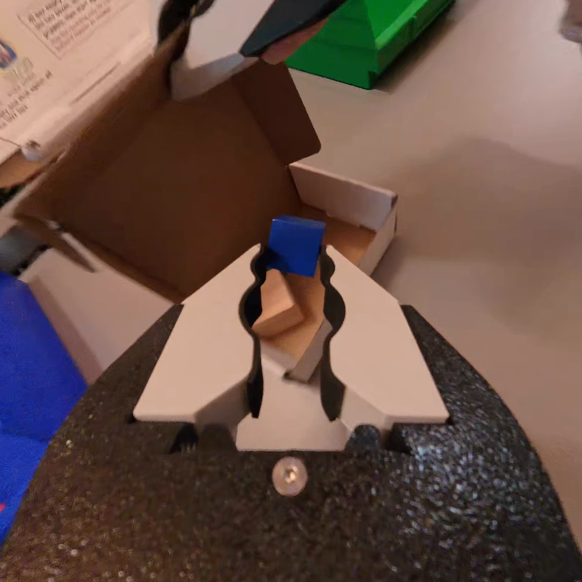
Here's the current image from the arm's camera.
The depth of the spot at (85, 317) is 32.9 cm.
In this image, the depth of the spot at (555, 26) is roughly 29.5 cm.
In this image, the depth of the spot at (256, 11) is roughly 10.4 cm.
